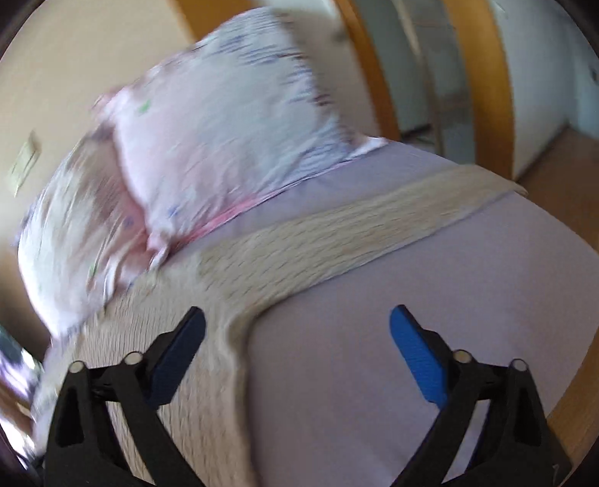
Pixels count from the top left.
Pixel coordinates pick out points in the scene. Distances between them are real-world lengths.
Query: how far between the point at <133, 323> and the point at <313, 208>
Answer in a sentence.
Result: I get 34.2cm.
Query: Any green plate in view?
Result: No.
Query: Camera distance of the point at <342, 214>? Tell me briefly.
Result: Depth: 30.4cm.
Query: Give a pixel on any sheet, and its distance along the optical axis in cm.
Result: <434, 286>, 17.4cm
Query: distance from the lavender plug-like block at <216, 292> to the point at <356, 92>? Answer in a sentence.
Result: No lavender plug-like block in view, so I can't say.
